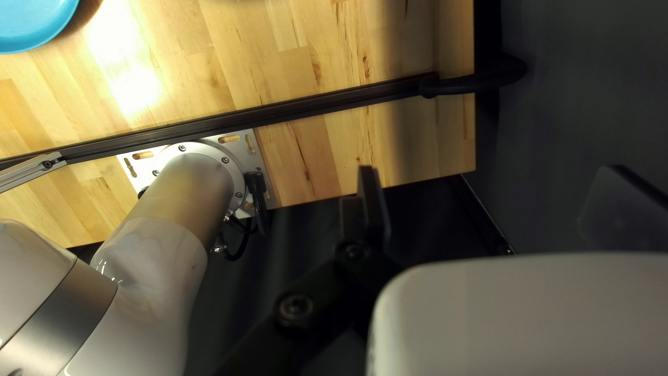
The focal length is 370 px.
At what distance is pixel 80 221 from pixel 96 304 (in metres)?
0.362

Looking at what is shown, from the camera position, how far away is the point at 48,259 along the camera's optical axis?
0.796 ft

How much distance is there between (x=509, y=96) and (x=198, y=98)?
17.07 inches

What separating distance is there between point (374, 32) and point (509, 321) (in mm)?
408

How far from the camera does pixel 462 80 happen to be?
0.410 metres

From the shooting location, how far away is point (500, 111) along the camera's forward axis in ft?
1.874

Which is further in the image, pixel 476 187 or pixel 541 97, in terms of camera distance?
pixel 476 187

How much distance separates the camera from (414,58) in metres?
0.438

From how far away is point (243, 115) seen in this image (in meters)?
0.463

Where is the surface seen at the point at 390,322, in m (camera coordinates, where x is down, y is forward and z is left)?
(0.025, 0.069, -0.011)

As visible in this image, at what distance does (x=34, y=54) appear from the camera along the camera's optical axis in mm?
425

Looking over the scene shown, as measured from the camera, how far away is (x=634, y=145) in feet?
1.166

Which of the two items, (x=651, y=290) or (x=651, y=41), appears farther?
(x=651, y=41)

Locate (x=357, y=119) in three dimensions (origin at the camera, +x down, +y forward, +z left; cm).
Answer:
(-8.6, 47.3, -3.5)

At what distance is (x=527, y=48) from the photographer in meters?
0.474

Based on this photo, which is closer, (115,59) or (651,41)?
(651,41)

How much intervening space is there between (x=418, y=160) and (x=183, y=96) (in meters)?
0.315

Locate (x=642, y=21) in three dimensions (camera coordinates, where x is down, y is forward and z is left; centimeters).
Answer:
(-14.4, 32.2, -27.2)

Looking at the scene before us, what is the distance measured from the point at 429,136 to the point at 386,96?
8.6 cm

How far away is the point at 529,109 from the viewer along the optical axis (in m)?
0.503

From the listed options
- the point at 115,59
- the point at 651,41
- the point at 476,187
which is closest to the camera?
the point at 651,41

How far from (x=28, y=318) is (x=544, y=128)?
0.553 m

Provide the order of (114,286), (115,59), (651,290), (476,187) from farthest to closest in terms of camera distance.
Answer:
(476,187) → (115,59) → (114,286) → (651,290)
